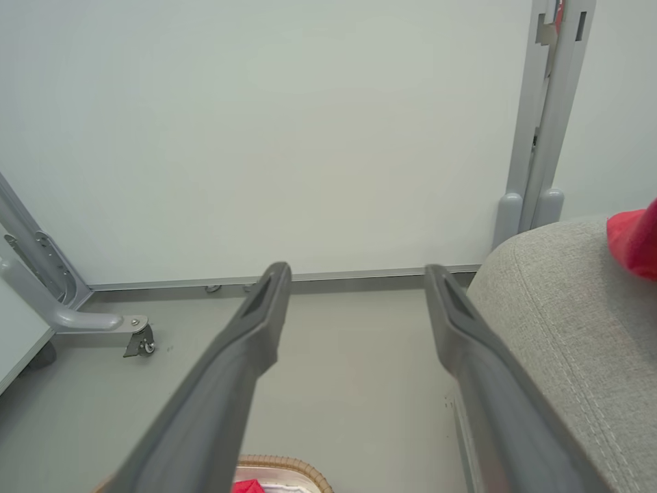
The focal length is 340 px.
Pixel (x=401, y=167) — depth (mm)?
560

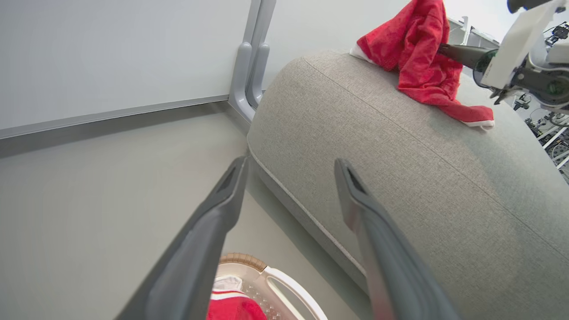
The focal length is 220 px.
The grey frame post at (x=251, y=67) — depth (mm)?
639

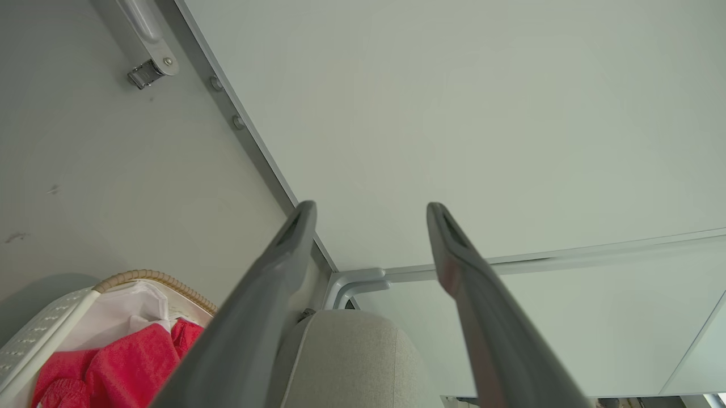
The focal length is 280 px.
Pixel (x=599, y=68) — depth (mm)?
463

